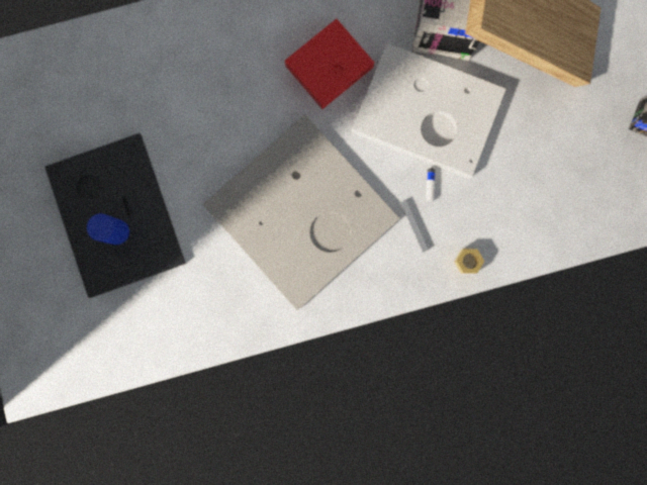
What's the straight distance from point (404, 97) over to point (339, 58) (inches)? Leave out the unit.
4.0
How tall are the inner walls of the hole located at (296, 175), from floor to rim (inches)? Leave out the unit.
0.4
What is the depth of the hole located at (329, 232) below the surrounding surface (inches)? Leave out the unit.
0.2
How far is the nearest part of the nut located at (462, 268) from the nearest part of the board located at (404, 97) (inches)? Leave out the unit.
3.8
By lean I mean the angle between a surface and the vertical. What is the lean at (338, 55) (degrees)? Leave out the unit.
90
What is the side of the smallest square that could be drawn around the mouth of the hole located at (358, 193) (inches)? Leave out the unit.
0.4
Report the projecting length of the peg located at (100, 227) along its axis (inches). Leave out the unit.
2.5
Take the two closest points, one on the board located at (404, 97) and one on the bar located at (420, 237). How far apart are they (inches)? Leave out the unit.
2.4
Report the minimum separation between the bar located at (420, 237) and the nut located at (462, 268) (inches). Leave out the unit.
1.5
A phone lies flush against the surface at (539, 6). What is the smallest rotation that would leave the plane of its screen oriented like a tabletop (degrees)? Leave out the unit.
33
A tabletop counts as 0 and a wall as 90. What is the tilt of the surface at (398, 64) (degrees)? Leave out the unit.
0
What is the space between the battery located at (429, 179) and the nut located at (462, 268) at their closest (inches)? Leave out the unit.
2.9
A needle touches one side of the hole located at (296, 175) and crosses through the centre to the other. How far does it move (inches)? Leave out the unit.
0.5
